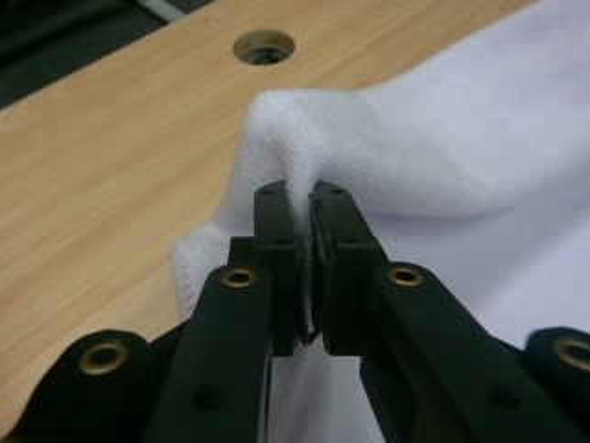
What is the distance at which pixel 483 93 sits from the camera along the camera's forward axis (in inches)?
8.07

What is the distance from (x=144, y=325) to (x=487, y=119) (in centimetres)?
19.6

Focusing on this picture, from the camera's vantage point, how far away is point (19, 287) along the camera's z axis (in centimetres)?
20.5

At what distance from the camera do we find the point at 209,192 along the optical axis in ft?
0.787

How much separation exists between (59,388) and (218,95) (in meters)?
0.264

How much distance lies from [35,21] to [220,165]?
68.17 inches

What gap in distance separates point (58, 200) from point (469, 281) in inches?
9.16

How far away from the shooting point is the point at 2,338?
0.189 meters

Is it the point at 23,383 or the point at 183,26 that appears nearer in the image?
the point at 23,383

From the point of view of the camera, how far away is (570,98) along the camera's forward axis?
206 millimetres

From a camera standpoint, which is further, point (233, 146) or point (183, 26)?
point (183, 26)

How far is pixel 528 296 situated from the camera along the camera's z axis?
0.628ft

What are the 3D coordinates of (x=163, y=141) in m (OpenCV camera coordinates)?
(-0.089, -0.054, 0.263)

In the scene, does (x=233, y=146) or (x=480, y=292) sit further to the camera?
(x=233, y=146)

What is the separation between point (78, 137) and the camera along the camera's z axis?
0.266 meters

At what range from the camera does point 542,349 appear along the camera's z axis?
2.46 inches

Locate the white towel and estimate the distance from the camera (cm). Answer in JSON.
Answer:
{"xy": [478, 139], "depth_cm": 19.1}

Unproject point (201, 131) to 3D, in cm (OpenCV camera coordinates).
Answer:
(-6.4, -6.1, 26.8)
